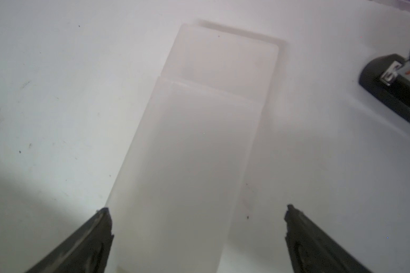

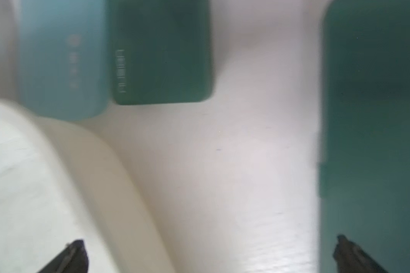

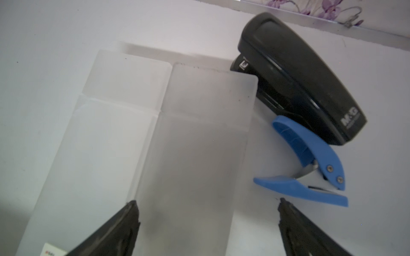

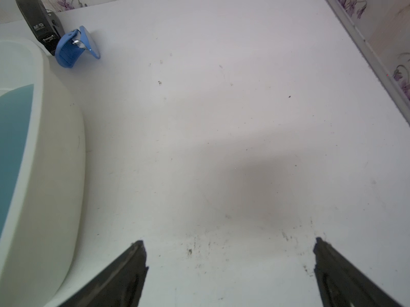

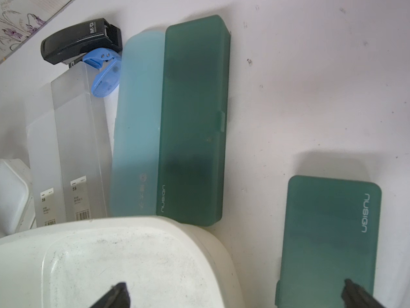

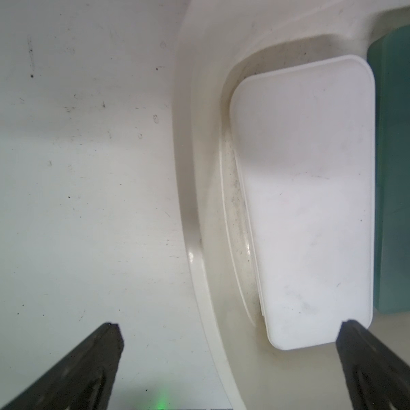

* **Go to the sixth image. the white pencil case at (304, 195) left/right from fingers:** 4.9 centimeters to the right
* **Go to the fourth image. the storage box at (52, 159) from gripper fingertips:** 15.6 centimeters
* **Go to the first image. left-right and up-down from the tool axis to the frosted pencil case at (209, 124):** 1.0 centimeters to the right; 2.5 centimeters up
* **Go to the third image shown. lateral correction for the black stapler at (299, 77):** Right
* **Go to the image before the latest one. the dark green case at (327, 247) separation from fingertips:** 10.8 centimeters
